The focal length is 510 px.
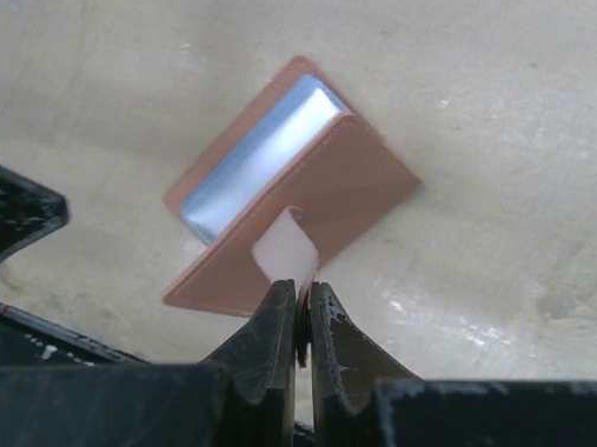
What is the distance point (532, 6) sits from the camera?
0.218 m

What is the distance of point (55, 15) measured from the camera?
0.911ft

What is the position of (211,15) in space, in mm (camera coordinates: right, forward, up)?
(-44, 256, 105)

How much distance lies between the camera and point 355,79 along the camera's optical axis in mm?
242

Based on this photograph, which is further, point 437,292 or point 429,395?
point 437,292

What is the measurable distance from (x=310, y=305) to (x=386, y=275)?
0.448ft

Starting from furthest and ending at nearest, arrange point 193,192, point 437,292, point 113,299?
point 113,299
point 193,192
point 437,292

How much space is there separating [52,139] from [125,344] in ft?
0.406

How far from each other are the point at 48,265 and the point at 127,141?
91 mm

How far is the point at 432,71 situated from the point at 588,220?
9.7cm

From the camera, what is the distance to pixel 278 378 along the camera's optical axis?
7.9cm

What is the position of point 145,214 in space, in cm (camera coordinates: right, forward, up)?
(-8.4, 28.2, 0.5)

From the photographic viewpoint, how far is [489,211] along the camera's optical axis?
0.235 m

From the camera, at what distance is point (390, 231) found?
24.9cm

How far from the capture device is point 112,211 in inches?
11.30

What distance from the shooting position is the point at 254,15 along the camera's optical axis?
0.819 feet

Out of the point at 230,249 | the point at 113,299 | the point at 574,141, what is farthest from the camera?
the point at 113,299

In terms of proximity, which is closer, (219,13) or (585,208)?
(585,208)

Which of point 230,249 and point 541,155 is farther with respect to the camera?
point 541,155

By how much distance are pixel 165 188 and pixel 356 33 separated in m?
0.127

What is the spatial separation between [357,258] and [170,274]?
4.11 inches

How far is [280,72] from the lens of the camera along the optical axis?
251mm

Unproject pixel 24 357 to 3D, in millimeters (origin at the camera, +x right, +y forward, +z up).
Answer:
(-166, 314, -81)
